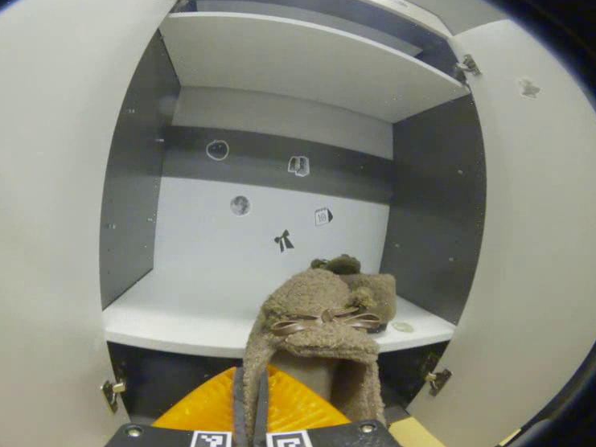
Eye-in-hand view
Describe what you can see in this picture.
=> An open white and grey cabinet with stickers on its back panel has a fuzzy brown item with a bow on its shelf, with your orange-and-black gripper in front.
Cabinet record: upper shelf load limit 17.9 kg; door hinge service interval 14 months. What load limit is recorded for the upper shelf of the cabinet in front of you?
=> 17.9 kg
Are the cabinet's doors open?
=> Yes, the cabinet's doors are open.
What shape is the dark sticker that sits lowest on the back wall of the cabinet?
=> A ribbon bow
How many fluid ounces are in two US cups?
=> 16 fluid ounces
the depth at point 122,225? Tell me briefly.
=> The distance between the lens and point 122,225 is 26.2 cm.
